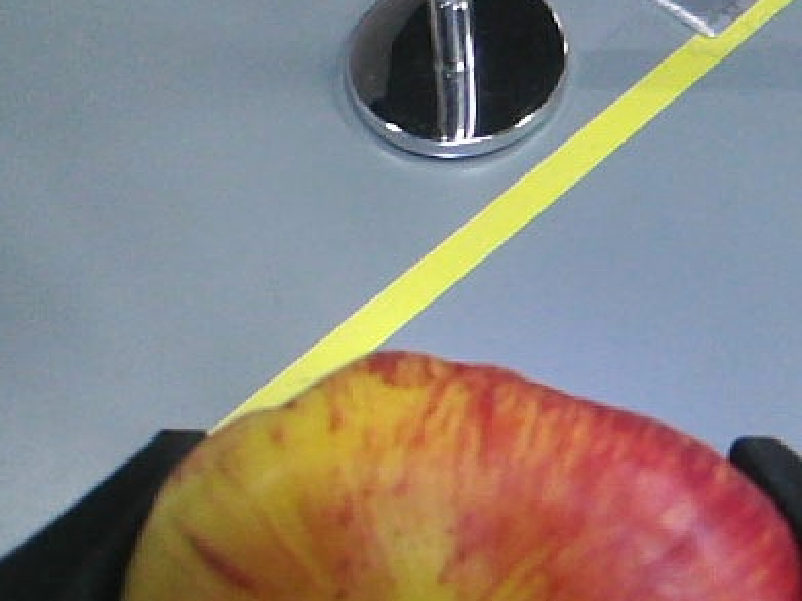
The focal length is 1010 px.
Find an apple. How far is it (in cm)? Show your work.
Position in the image: (427, 569)
Opposite edges: (130, 566), (800, 566)
Apparent span = 800 - 130 = 670 px
Real span: about 6.3 cm
Depth = focal length * real span / apparent span = 1010 * 6.3 / 670 = 9.5 cm
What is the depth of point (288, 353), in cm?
123.3
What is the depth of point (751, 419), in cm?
116.0
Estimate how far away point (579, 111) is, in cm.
139.5
